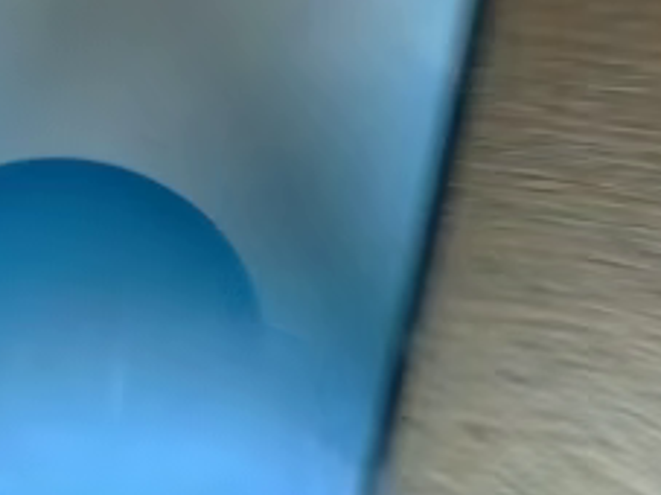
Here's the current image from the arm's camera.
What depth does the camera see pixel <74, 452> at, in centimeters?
about 10.7 cm
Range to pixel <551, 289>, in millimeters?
about 120 mm
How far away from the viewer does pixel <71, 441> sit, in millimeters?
about 107 mm
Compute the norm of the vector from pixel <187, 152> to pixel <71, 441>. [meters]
about 0.037 m
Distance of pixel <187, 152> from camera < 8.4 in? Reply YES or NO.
YES
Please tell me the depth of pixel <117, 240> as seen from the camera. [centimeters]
about 9.9 cm
